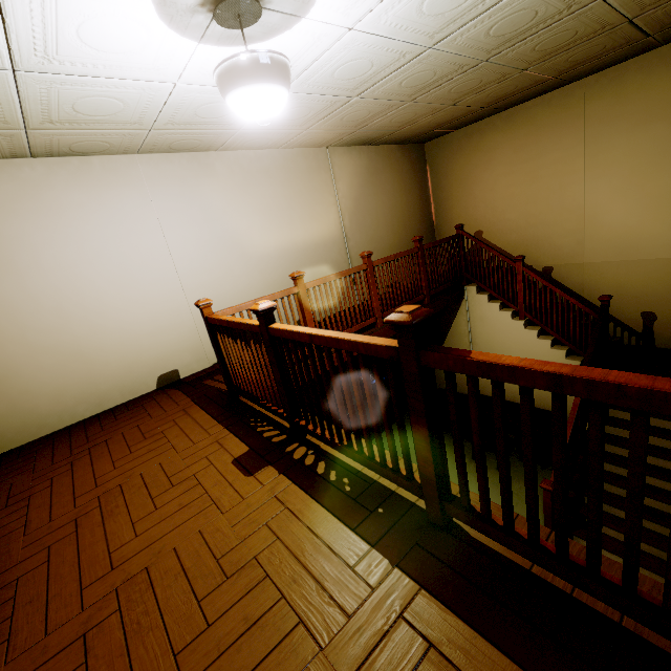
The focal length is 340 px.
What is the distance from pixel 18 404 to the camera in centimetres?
358

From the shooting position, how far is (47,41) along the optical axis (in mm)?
1918

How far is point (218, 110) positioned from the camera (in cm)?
333

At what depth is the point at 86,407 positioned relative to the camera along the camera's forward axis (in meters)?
3.96

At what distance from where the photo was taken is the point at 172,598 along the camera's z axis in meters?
1.57

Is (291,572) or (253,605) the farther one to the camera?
(291,572)

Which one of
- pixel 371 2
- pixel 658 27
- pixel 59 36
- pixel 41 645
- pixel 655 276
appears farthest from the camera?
pixel 655 276

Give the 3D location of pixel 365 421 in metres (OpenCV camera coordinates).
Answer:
(0.16, 0.48, 1.85)

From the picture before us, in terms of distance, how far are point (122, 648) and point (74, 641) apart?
27 cm

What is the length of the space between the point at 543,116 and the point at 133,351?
287 inches

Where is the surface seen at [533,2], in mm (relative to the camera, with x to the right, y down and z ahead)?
(1568, -2641, 2662)

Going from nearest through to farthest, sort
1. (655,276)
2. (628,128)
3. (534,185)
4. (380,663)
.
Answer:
(380,663)
(628,128)
(655,276)
(534,185)

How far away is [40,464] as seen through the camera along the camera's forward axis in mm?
3098

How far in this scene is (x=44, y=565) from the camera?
6.33 feet

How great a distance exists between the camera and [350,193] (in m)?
6.15

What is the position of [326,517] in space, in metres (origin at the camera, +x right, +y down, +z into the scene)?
(-0.05, 0.99, 1.83)

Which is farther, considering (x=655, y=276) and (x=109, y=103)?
(x=655, y=276)

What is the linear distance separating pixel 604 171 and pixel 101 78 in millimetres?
6609

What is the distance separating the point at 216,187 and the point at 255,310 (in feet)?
10.6

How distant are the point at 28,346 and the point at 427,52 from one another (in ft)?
16.3

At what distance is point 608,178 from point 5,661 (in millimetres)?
7895

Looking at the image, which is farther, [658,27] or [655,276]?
[655,276]

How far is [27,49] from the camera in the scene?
1947 millimetres
